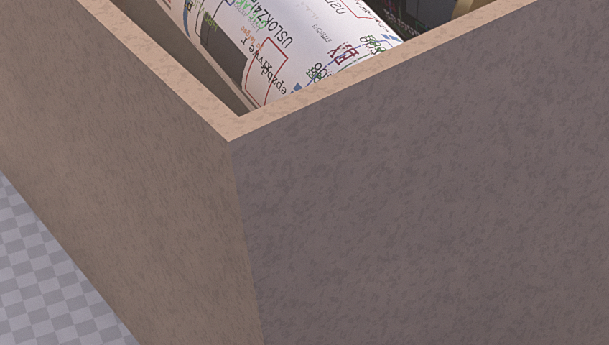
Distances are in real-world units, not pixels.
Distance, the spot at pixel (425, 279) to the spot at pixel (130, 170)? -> 4.1 inches
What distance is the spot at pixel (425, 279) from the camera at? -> 17.7 inches
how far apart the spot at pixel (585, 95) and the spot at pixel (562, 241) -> 2.2 inches
